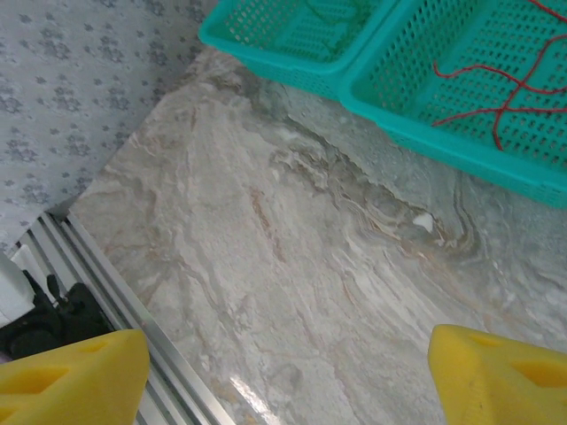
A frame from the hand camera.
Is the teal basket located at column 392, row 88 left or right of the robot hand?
right

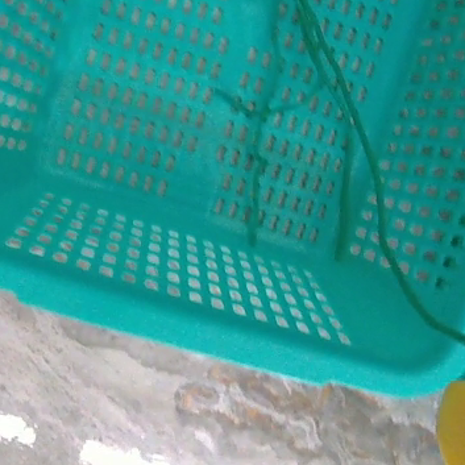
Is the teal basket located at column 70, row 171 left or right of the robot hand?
left

